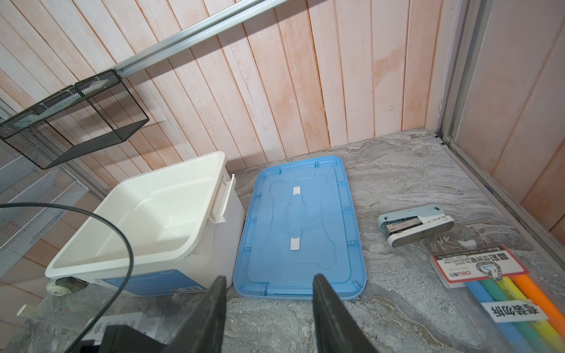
Prompt: What's the lateral misalignment of the stapler seen at (410,224) relative to the jaws?
Response: right 24.8 cm

Prompt: find the forward offset of the stapler seen at (410,224) from the fingertips along the tool axis
Response: 20.0 cm

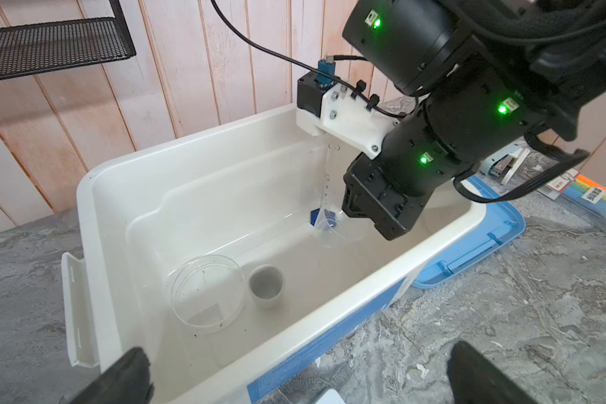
Prompt: What's the lateral misalignment of the white bin seen at (220,191) relative to the jaws?
Response: left 9.3 cm

Prompt: find the forward offset of the small white cup seen at (266,277) from the fingertips along the tool axis
Response: 23.0 cm

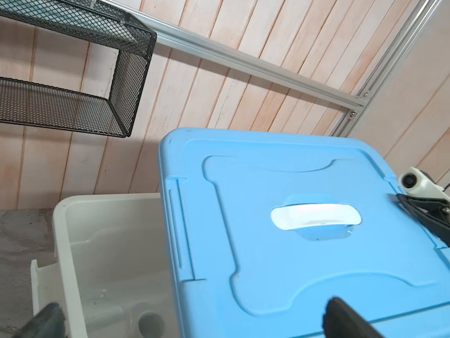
Prompt: What's the lateral misalignment of the lid seen at (290,230) relative to the jaws?
Response: right 10.2 cm

Prompt: find the forward offset of the lid seen at (290,230) from the fingertips along the tool axis
Response: 15.8 cm

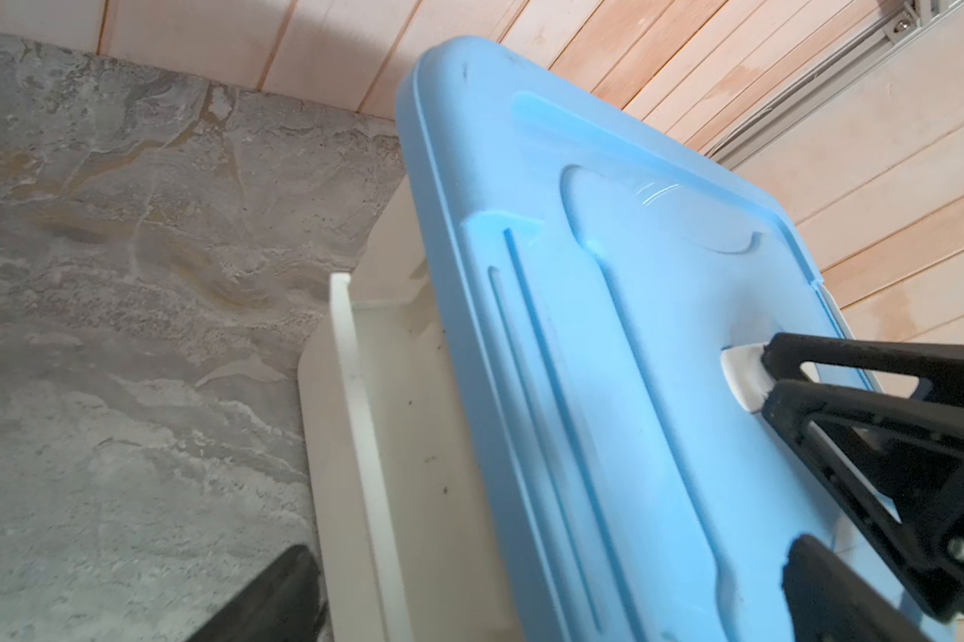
Prompt: What's the lateral misalignment of the lid seen at (615,261) relative to the jaws?
Response: right 2.3 cm

Prompt: find the forward offset of the lid seen at (615,261) from the fingertips along the tool axis
Response: 8.6 cm

